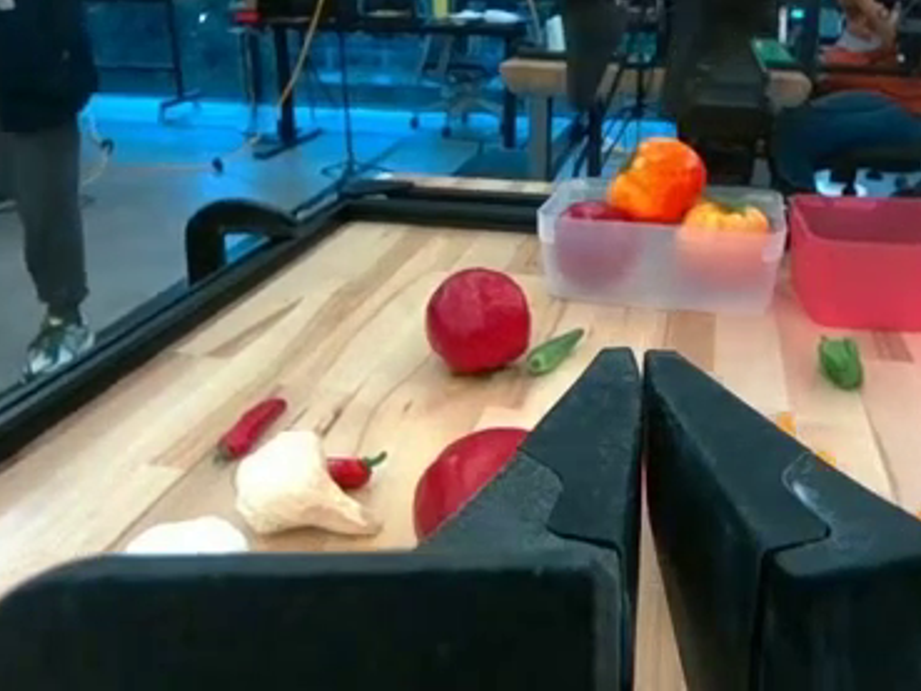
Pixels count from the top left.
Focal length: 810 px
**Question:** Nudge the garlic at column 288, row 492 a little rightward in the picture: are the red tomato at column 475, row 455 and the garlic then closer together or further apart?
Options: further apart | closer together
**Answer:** closer together

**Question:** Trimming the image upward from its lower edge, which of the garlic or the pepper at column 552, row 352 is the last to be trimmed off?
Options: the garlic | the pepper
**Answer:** the pepper

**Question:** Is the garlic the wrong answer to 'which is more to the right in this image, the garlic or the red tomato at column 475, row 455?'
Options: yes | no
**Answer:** yes

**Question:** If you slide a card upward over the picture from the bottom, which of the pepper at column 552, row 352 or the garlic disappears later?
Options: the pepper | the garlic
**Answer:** the pepper

